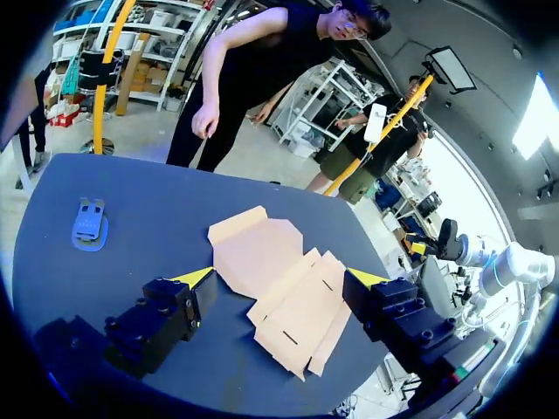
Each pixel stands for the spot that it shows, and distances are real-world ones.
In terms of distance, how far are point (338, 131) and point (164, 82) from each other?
3.195 m

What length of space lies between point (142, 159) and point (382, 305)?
69.08 inches

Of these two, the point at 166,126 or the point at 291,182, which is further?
the point at 291,182

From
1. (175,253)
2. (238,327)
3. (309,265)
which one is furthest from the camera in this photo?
(309,265)

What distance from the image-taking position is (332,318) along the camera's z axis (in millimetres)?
379

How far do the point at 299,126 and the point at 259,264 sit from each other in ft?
9.689

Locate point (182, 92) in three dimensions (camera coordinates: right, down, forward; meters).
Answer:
(-1.290, -1.462, 1.830)

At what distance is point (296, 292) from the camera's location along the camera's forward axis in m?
0.378

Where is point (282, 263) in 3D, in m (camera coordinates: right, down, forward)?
(0.004, 0.136, 0.414)

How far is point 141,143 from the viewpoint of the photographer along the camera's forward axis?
51.85 inches

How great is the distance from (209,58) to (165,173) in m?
0.435

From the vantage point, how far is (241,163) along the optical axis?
79.13 inches

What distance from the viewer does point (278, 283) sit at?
1.215 feet

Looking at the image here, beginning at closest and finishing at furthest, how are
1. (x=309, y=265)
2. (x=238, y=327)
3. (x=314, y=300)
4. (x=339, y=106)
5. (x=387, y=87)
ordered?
(x=238, y=327) → (x=314, y=300) → (x=309, y=265) → (x=339, y=106) → (x=387, y=87)

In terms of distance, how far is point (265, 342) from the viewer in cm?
26.4

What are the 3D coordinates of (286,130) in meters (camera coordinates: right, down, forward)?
(0.101, -1.260, 2.950)

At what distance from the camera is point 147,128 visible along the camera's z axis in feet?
4.789

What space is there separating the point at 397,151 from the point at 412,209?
3.302 meters

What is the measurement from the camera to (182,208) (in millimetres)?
357

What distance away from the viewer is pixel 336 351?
31.5cm

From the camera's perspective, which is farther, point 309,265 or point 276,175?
point 276,175

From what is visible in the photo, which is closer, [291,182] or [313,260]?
[313,260]

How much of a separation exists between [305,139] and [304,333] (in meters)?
3.241
